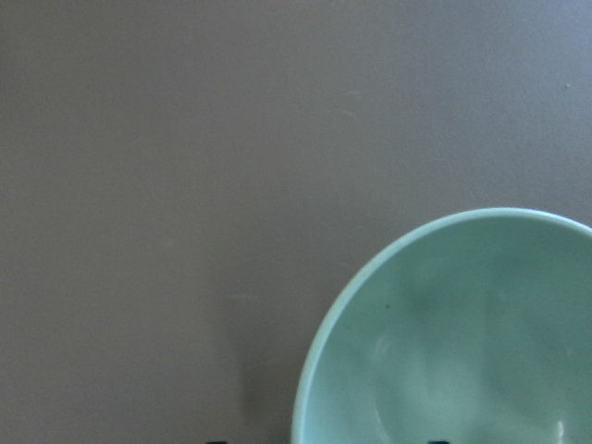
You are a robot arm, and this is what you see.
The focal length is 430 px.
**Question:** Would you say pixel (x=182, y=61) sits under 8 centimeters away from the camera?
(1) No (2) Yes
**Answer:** (1) No

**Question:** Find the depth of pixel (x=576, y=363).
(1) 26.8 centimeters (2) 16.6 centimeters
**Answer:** (2) 16.6 centimeters

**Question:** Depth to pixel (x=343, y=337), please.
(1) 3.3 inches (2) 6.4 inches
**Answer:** (2) 6.4 inches

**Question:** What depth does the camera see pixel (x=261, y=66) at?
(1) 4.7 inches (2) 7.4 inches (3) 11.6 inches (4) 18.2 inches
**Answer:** (2) 7.4 inches

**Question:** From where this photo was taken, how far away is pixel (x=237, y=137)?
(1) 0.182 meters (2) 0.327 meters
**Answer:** (1) 0.182 meters

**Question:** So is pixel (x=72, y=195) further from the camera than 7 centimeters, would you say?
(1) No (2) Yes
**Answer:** (2) Yes

